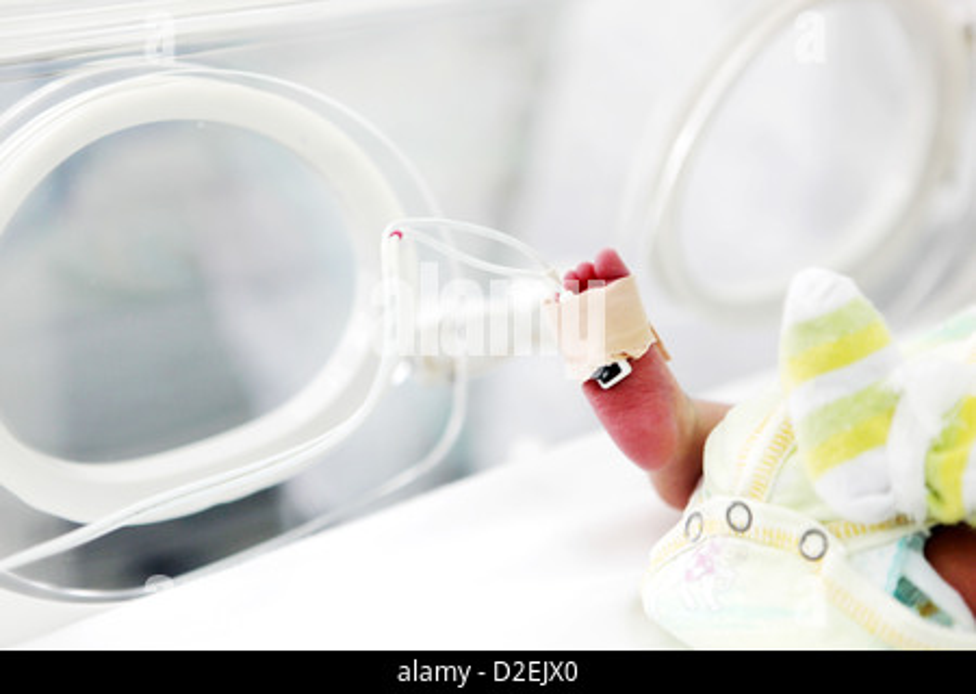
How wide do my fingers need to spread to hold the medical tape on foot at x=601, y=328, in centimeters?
2.4 centimeters
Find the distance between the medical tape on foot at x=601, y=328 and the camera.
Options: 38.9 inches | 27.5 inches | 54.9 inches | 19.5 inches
19.5 inches
